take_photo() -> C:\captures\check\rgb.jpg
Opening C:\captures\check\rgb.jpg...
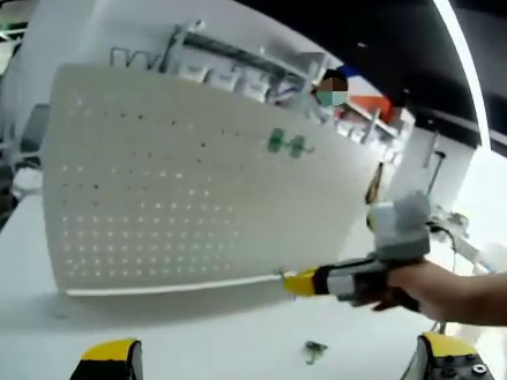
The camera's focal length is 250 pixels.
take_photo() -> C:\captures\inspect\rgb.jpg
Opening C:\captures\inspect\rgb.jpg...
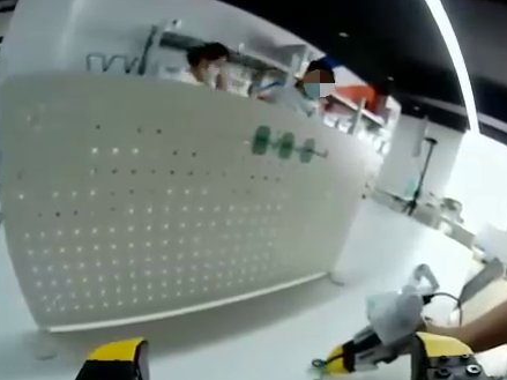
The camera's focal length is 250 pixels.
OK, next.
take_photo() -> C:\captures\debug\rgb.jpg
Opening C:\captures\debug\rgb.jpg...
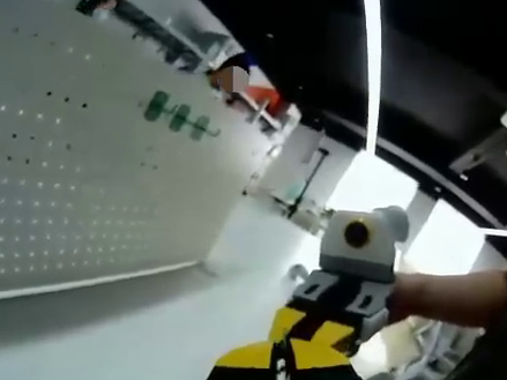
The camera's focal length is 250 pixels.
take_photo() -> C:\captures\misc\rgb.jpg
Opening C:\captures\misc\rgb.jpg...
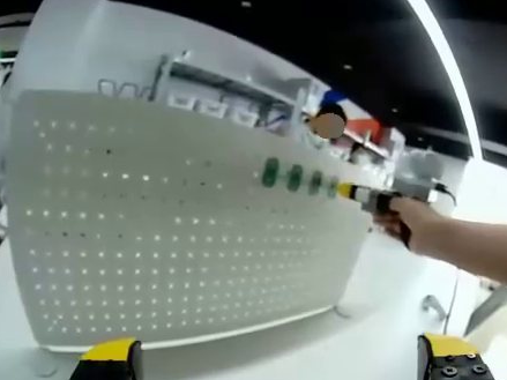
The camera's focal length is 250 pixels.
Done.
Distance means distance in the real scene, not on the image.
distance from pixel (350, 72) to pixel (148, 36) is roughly 271 centimetres
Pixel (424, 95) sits 291 centimetres from the camera.
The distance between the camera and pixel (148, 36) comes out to 218 centimetres.
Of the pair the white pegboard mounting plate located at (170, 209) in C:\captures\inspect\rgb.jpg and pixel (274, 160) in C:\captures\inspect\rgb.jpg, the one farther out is pixel (274, 160) in C:\captures\inspect\rgb.jpg.
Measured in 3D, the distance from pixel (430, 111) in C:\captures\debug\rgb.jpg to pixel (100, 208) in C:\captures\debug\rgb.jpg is 366 centimetres.
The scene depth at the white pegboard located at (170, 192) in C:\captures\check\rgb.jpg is 37 centimetres.
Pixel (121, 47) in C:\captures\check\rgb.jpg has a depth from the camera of 204 centimetres.
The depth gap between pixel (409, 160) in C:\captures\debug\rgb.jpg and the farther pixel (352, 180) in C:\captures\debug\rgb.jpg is 107 centimetres.
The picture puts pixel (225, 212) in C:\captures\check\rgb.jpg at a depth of 44 centimetres.
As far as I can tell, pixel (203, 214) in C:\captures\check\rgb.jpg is 41 centimetres from the camera.
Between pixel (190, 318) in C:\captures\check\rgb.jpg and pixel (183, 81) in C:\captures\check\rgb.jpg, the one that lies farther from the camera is pixel (190, 318) in C:\captures\check\rgb.jpg.
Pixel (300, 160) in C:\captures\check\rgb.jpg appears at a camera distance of 47 centimetres.
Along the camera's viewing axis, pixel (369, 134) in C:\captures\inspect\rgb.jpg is 414 centimetres out.
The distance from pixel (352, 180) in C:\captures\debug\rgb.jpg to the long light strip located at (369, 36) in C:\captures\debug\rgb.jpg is 393 centimetres.
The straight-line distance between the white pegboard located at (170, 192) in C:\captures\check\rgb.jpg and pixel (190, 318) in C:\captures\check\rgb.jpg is 22 centimetres.
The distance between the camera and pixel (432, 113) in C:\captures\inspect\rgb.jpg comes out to 433 centimetres.
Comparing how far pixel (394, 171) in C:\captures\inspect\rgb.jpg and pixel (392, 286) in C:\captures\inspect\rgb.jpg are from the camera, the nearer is pixel (392, 286) in C:\captures\inspect\rgb.jpg.
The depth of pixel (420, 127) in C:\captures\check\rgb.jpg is 449 centimetres.
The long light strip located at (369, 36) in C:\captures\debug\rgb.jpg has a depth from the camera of 177 centimetres.
